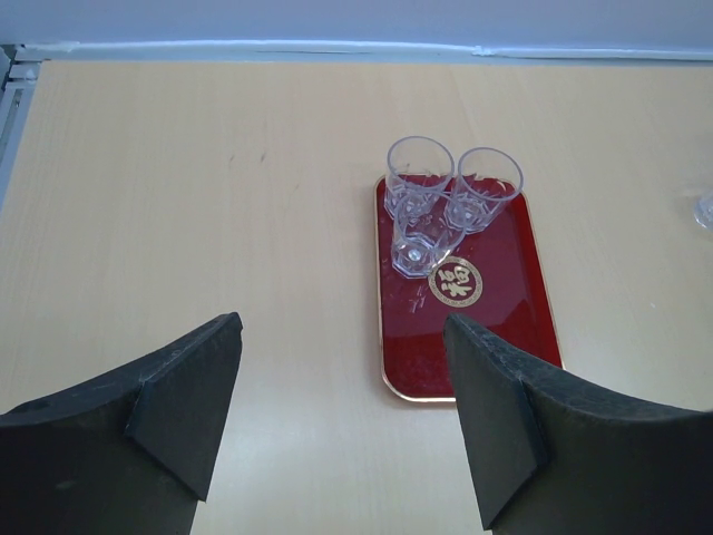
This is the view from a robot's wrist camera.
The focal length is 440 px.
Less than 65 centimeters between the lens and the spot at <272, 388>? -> yes
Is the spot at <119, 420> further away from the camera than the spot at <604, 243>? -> no
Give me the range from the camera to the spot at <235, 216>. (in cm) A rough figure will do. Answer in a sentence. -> Its depth is about 44 centimeters.
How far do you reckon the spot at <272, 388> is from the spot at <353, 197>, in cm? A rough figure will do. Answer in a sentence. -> That's roughly 21 centimeters.
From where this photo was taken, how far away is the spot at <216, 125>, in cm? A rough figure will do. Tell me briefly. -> About 49 centimeters.
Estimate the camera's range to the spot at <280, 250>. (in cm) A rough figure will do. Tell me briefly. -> 43 centimeters.
